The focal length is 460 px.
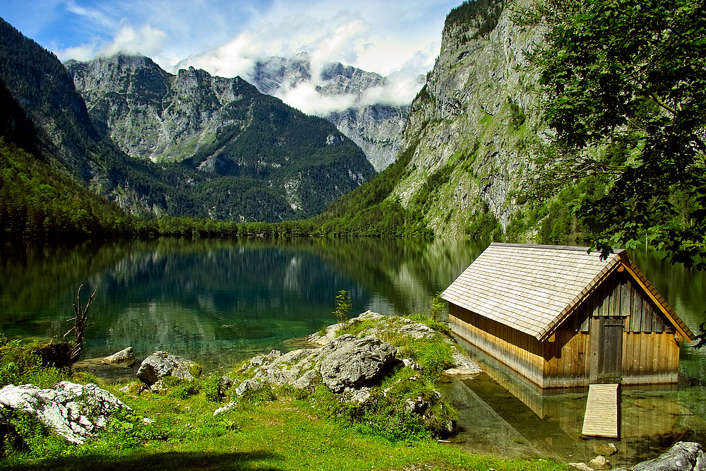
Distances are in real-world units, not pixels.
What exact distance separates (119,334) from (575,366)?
31965 mm

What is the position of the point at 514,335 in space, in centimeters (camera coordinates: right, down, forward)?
(803, 499, 2286)

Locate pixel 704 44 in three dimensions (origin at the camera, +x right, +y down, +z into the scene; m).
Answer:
(6.93, -3.76, 9.05)

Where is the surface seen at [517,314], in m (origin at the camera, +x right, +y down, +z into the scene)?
(7.94, 3.81, 22.11)

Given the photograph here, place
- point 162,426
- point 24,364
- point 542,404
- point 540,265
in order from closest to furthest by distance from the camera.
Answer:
point 162,426 < point 24,364 < point 542,404 < point 540,265

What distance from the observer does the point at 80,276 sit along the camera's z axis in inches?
2603

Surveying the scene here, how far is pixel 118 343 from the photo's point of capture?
3281cm

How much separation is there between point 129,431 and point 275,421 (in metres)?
4.53

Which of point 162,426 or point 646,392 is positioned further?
point 646,392

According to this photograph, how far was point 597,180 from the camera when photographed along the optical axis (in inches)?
503

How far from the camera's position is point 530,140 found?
48.0ft

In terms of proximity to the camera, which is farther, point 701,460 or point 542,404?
point 542,404

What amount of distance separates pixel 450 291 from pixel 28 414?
24.7 meters

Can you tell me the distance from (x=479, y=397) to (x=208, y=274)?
6700cm

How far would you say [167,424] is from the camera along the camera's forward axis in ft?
44.0

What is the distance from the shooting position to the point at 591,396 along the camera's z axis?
59.3 ft

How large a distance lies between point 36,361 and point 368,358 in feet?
39.0

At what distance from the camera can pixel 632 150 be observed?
1128cm

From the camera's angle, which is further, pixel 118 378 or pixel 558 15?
pixel 118 378

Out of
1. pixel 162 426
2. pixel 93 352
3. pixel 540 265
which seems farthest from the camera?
pixel 93 352

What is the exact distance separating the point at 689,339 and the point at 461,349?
461 inches

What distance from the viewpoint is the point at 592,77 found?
35.4ft

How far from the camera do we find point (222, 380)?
60.9 feet
